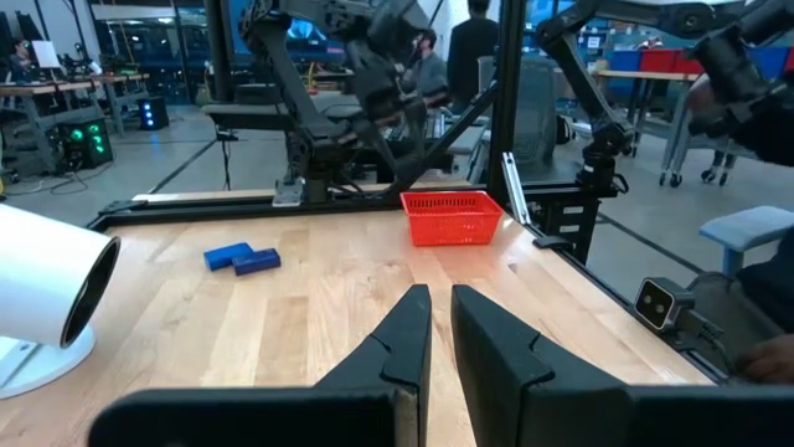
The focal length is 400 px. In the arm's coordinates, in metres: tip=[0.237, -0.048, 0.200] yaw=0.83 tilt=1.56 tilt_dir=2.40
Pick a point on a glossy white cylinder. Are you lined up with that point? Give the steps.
Glossy white cylinder: pixel (58, 256)
Where the gripper would land, going straight down: below the image
Offset right in the image ~ -0.293 m
Offset up in the image ~ 0.203 m
Image right, in the arm's axes = (cos(yaw), sin(yaw)) = (cos(0.83), sin(0.83)) = (0.675, 0.738)
Image up, in the arm's axes = (-sin(yaw), cos(yaw)) = (-0.738, 0.675)
Move = offset right * image right + offset up * image up = -0.293 * (0.675, 0.738) + 0.203 * (-0.738, 0.675) = (-0.348, -0.079) m
Target = tip + move = (0.237, -0.048) + (-0.348, -0.079) = (-0.111, -0.127) m
Distance to move = sqrt((-0.348)**2 + (-0.079)**2) = 0.357 m
Lined up (within 0.02 m)? 0.357 >= 0.02, so no
